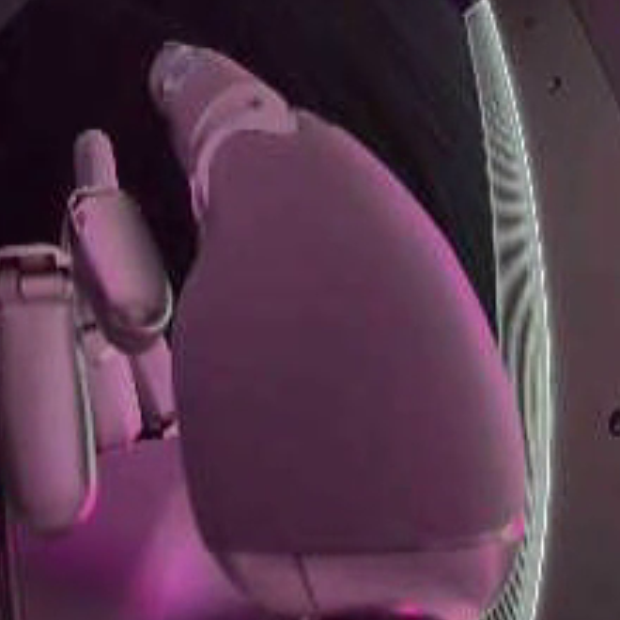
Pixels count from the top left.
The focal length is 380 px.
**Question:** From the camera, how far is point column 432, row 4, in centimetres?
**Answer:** Roughly 194.9 cm

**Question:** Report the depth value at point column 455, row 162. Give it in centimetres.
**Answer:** Roughly 156.8 cm

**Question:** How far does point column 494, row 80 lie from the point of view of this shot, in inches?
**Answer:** Roughly 78.9 in

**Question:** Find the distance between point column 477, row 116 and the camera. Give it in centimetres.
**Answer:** Roughly 194.4 cm

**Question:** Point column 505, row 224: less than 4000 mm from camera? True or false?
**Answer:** True

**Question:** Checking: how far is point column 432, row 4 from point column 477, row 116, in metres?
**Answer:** Roughly 0.603 m

